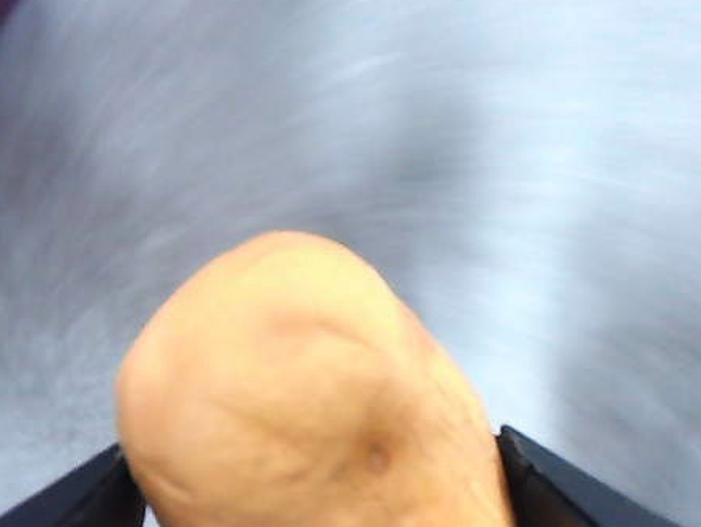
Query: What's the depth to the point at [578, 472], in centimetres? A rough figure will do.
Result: 11
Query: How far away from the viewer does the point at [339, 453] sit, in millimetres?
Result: 97
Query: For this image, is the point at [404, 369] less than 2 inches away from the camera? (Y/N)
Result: N
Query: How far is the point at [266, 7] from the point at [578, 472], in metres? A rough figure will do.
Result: 0.14
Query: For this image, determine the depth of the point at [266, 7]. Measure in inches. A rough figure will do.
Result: 8
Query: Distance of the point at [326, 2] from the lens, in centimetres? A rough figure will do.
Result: 20
